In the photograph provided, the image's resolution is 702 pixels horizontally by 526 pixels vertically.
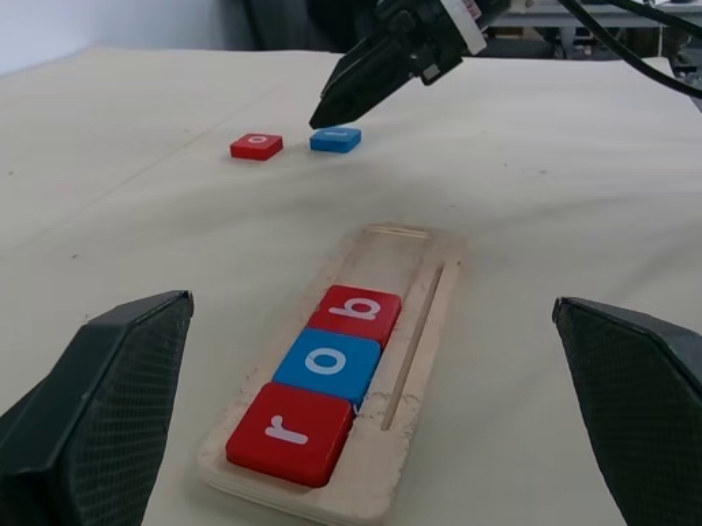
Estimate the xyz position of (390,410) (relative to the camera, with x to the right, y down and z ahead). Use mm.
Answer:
(14, 51, 186)

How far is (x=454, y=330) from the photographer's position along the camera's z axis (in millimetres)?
234

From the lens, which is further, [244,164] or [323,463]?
[244,164]

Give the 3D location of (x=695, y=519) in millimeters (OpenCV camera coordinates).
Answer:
(42, 31, 65)

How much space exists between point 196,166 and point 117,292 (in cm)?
16.7

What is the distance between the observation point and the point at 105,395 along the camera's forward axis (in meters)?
0.064

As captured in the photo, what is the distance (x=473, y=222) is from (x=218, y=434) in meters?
0.198

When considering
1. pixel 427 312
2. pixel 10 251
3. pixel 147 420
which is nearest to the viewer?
pixel 147 420

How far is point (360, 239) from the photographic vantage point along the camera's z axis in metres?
0.294

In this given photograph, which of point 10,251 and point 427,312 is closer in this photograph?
point 427,312

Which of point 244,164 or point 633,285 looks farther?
point 244,164

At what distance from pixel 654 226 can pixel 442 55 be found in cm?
15.9

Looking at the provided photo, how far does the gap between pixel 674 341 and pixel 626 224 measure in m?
0.266

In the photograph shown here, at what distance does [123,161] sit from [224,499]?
335 mm

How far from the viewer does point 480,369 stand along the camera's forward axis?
8.35 inches

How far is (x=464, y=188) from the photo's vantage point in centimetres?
35.3

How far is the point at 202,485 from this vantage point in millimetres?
171

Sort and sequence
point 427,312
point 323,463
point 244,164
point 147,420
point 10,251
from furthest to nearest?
point 244,164
point 10,251
point 427,312
point 323,463
point 147,420

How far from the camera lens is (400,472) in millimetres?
166

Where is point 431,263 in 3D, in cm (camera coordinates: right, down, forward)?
(4.0, 0.1, 27.0)

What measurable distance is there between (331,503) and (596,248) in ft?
0.683

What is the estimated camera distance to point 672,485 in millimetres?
69

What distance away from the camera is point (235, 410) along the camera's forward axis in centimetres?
18.6
